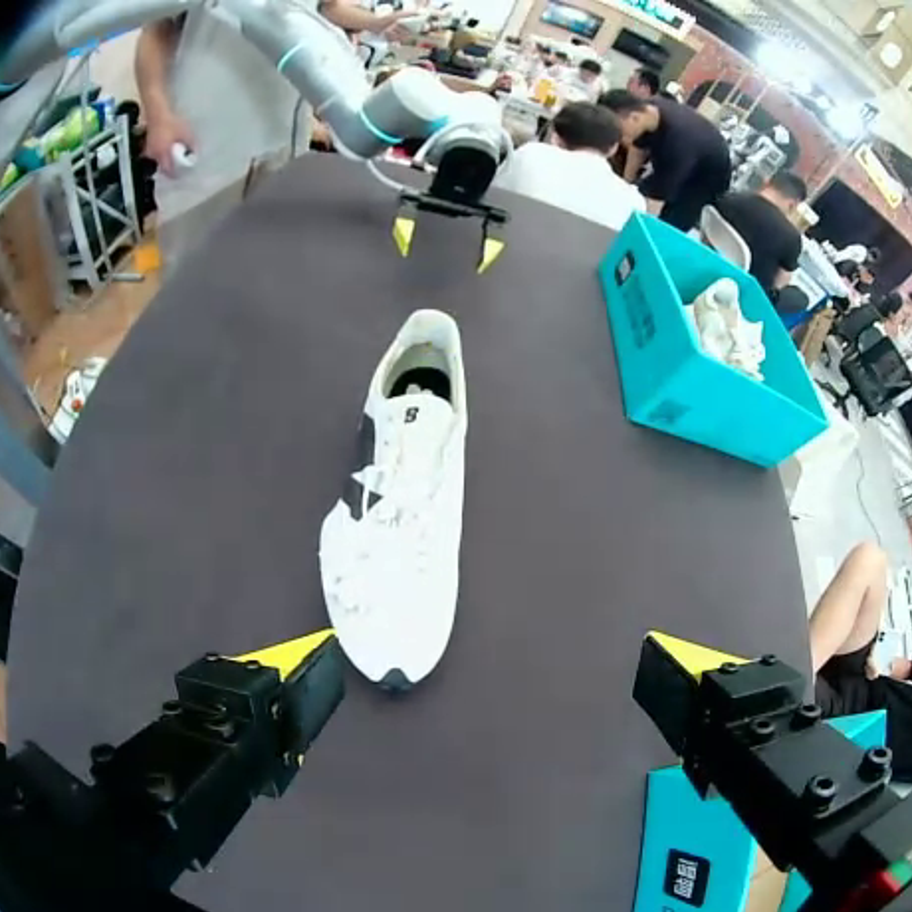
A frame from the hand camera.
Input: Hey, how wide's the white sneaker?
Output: Approx. 0.090 meters
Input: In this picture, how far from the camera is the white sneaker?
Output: Approx. 0.286 meters
